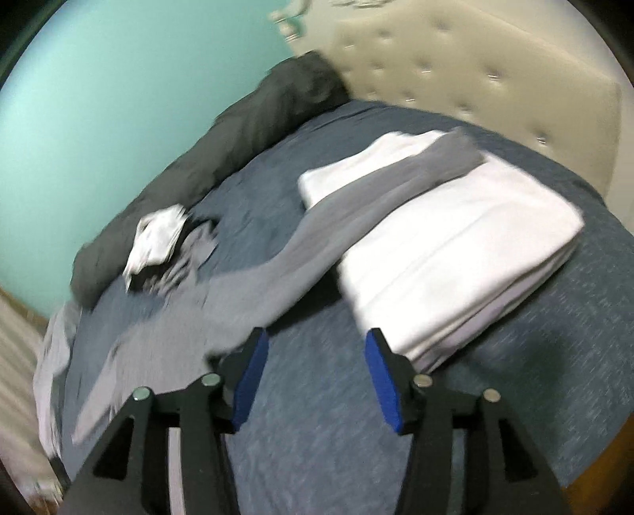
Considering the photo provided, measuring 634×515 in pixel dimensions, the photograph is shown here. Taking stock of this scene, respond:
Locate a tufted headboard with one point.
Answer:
(495, 67)

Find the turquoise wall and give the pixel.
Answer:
(118, 99)

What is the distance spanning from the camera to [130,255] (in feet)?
2.16

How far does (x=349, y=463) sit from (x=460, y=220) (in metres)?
0.27

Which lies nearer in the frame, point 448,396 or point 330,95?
point 448,396

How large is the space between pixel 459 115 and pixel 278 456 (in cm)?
70.5

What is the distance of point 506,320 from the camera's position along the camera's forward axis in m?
0.20

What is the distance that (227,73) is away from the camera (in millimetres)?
794

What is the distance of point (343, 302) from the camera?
338 mm

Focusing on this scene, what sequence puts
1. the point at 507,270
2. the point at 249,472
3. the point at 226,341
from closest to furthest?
the point at 507,270, the point at 249,472, the point at 226,341

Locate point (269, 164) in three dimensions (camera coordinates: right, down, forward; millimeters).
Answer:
(-160, -369, 760)

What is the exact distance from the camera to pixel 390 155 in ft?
1.00

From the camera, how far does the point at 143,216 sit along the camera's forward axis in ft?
2.81

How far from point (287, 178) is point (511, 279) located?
607 millimetres

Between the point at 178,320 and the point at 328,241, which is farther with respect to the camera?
the point at 178,320

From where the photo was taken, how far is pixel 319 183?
14.42 inches

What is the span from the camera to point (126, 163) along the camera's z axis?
86.5 cm

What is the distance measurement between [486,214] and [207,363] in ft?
1.45

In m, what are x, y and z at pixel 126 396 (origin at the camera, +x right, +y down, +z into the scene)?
(-0.494, 0.323, 0.426)
